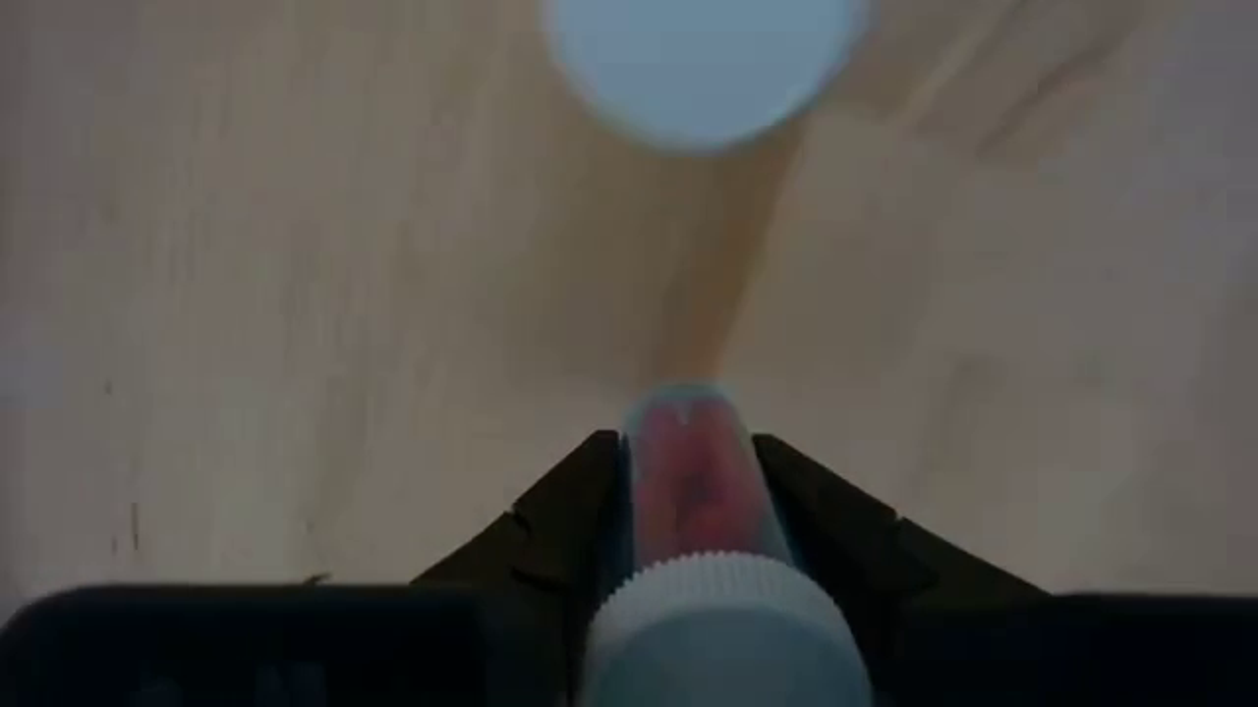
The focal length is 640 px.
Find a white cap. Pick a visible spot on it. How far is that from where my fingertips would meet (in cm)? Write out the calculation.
Where the fingertips would meet: at (692, 471), depth ≈ 11.0 cm
White cap: at (718, 631), depth ≈ 5.1 cm
Forward = object depth - fingertip depth = 5.1 - 11.0 = -5.9 cm
Right of the fingertips ≈ -0.3 cm
Down from the fingertips ≈ 0.3 cm
Straight-line distance = √(forward² + right² + down²) = √((-5.9)² + (-0.3)² + 0.3²) = 5.9 cm
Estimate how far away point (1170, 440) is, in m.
0.134
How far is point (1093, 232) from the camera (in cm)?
12.0
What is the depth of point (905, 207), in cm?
11.7
